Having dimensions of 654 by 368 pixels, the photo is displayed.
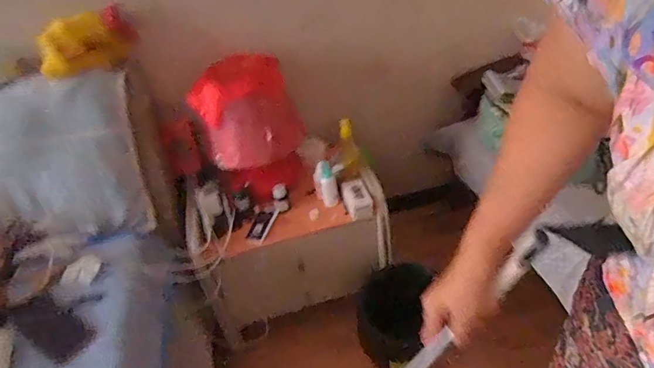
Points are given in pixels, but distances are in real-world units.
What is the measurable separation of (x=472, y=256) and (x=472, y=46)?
3.101ft

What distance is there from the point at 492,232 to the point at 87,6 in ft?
3.238

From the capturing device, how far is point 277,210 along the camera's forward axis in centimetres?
113.6

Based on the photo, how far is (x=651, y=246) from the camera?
255 mm

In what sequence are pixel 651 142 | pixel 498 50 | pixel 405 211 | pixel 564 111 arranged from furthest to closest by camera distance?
pixel 405 211, pixel 498 50, pixel 564 111, pixel 651 142

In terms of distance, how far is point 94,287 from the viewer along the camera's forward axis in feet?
2.932

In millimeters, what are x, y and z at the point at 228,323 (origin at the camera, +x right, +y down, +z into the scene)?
(-283, 402, 1183)

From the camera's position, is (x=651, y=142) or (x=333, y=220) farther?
(x=333, y=220)

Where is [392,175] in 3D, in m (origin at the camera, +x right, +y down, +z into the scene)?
(0.241, -0.031, 1.513)

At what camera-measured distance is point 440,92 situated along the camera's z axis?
132.0 cm

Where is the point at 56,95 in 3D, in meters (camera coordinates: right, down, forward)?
(-0.669, -0.220, 1.016)

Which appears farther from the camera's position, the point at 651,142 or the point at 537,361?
the point at 537,361

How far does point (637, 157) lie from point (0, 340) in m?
1.006

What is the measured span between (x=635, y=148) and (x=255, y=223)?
94.4cm

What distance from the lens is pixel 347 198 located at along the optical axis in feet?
3.549

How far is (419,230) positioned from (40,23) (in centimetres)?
140.4

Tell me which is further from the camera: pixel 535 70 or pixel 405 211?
pixel 405 211

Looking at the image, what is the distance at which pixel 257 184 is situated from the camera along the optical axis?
118.2cm

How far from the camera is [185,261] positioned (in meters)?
1.025

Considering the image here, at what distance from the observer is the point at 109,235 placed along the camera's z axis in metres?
1.020

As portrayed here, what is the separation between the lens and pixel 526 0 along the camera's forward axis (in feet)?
3.873

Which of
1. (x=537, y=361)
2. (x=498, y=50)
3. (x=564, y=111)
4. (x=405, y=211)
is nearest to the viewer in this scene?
(x=564, y=111)
